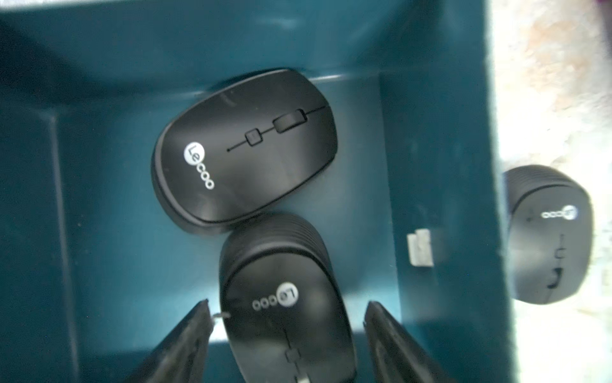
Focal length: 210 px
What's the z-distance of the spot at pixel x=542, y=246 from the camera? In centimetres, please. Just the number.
15.2
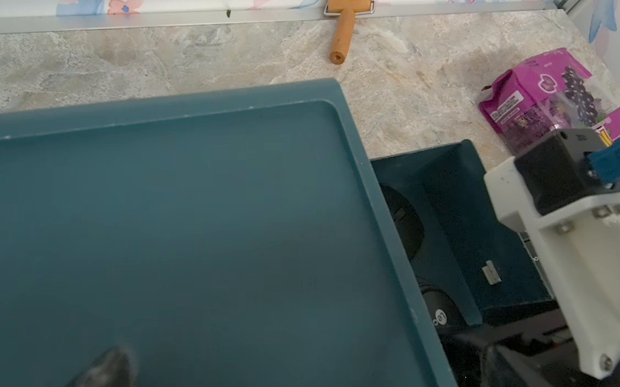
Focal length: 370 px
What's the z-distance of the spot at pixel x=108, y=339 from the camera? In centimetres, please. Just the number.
10.4
